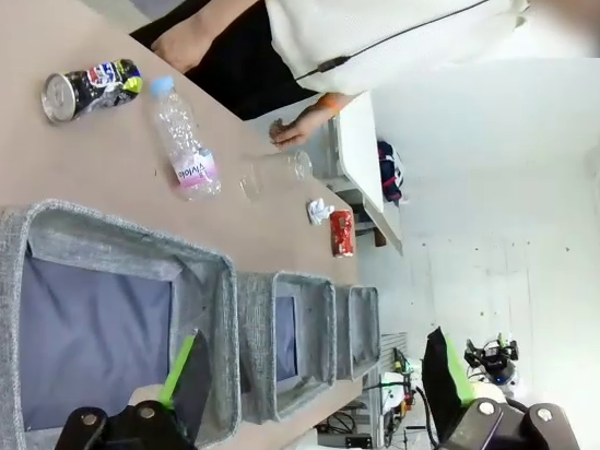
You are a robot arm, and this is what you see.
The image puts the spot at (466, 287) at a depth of 3.37 meters.
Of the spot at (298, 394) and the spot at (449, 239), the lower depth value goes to the spot at (298, 394).
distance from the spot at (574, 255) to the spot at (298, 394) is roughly 3.36 meters
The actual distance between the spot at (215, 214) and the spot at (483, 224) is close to 3.35 meters.
